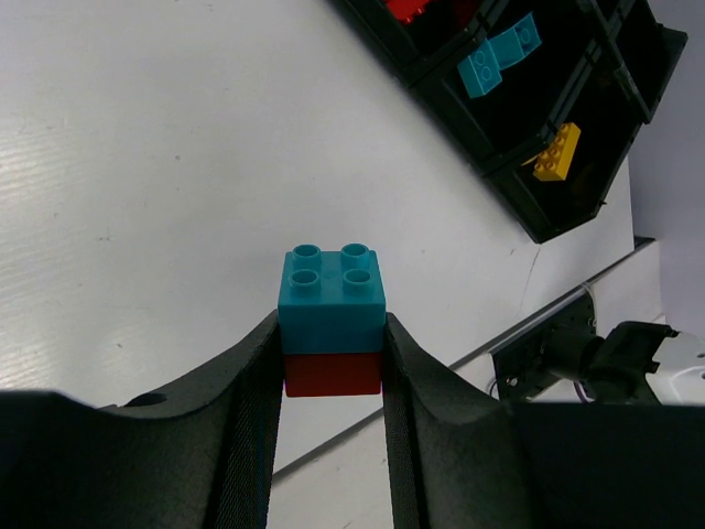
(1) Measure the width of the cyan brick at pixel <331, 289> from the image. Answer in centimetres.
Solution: The width across the cyan brick at pixel <331, 289> works out to 3.1 centimetres.
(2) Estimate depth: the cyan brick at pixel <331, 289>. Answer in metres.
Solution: From the viewpoint of this photo, the cyan brick at pixel <331, 289> is 0.130 metres away.
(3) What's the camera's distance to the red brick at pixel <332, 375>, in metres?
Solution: The estimated depth of the red brick at pixel <332, 375> from the camera is 0.138 metres.
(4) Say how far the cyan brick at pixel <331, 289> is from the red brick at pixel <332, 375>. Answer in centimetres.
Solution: The segment joining the cyan brick at pixel <331, 289> and the red brick at pixel <332, 375> has a length of 2.9 centimetres.
